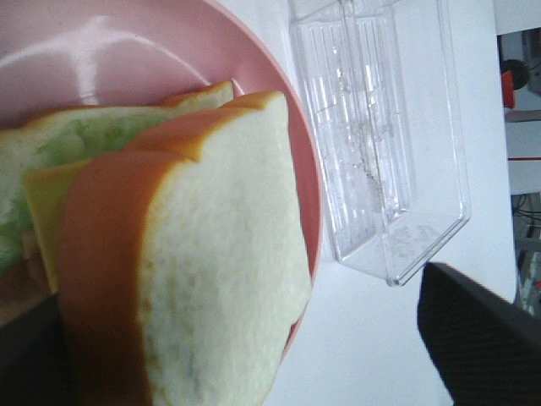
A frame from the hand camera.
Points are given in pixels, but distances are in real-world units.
> distance pixel (454, 97) and pixel (76, 171)
Approx. 30.5 centimeters
> Less than 70 centimeters from the camera: is that where pixel (454, 97) is? Reply YES or NO.
YES
> What's the distance to pixel (234, 56) from the camera position?
Approx. 21.8 centimeters
> Who is nearer to the camera, pixel (421, 210) or pixel (76, 171)?
Pixel (76, 171)
> How far off is pixel (123, 288) from whoever took this picture?
Approx. 7.8 centimeters
> From the camera's point of view, is pixel (356, 197) or pixel (19, 125) farther away?
Pixel (356, 197)
> Determine the distance from pixel (123, 288) to pixel (19, 125).
Approx. 11.4 centimeters
